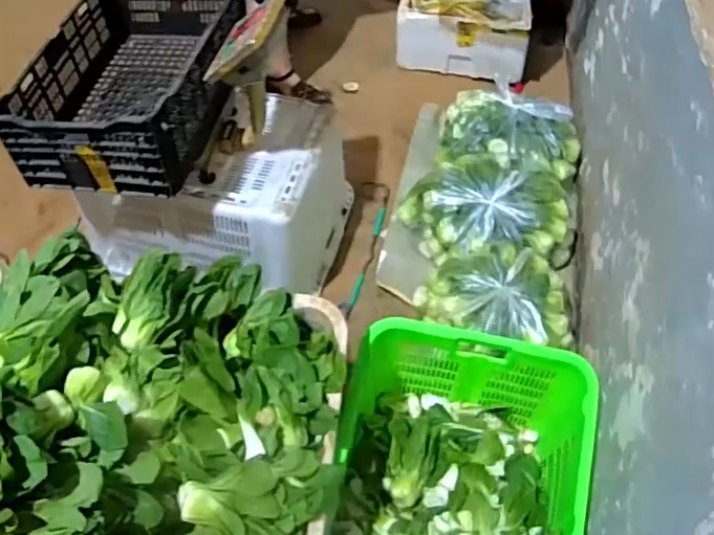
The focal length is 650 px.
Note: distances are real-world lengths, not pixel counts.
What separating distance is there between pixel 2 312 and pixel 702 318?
1126mm

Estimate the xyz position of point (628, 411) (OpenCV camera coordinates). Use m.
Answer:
(0.531, 0.272, 1.155)

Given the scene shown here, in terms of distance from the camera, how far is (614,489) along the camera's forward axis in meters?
1.110

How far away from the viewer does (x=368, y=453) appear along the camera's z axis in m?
1.278

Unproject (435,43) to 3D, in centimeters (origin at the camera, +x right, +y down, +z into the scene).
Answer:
(27.2, -77.1, 211.3)

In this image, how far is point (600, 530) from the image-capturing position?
1.134 meters

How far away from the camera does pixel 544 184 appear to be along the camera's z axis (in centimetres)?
166.2

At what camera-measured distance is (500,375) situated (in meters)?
1.337

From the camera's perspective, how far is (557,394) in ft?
4.190

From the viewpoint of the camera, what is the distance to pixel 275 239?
144.6 centimetres

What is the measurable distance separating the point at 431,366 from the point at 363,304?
0.362m

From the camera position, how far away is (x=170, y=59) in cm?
159.4

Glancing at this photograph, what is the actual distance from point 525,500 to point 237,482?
0.634 m

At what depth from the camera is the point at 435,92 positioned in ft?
7.074

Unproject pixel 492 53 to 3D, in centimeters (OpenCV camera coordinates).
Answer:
(46.4, -73.4, 208.4)
